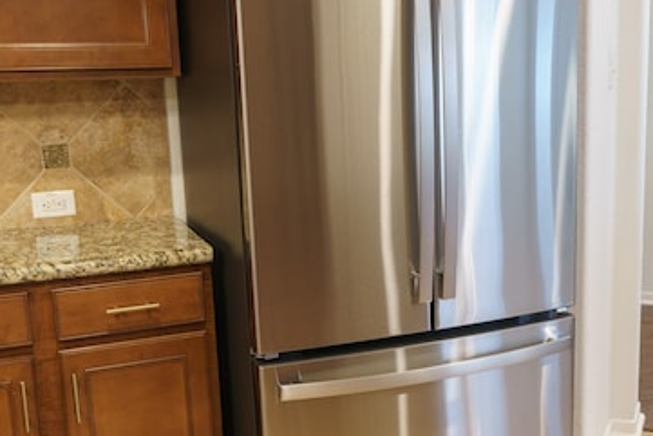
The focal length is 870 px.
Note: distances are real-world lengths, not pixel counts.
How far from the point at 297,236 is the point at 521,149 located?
61 centimetres

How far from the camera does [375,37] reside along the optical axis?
1967mm

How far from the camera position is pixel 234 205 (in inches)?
83.3

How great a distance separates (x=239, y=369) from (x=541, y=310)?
2.66 ft

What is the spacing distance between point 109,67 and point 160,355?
0.79 meters

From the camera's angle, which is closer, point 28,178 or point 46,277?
point 46,277

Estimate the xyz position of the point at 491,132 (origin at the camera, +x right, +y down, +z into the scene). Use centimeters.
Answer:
(40, -21, 211)

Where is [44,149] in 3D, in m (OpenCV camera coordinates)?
(-0.85, -0.21, 2.71)

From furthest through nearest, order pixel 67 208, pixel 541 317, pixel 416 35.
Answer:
1. pixel 67 208
2. pixel 541 317
3. pixel 416 35

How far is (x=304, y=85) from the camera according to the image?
1955mm

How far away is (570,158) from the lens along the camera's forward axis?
2.25 metres

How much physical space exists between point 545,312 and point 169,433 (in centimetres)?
106

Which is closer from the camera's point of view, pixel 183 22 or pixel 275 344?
pixel 275 344

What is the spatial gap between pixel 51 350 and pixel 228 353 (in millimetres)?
450

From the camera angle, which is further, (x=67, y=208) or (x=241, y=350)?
(x=67, y=208)

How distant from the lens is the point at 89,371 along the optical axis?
223 centimetres

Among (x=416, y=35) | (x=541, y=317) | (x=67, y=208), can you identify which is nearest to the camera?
(x=416, y=35)

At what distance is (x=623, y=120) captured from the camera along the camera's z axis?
2954 millimetres

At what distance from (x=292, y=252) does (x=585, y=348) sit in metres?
1.06

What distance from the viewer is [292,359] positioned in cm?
208

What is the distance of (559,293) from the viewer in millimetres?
2299

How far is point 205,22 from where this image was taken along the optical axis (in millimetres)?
2215

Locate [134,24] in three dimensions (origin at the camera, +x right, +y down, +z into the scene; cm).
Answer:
(-52, -52, 241)
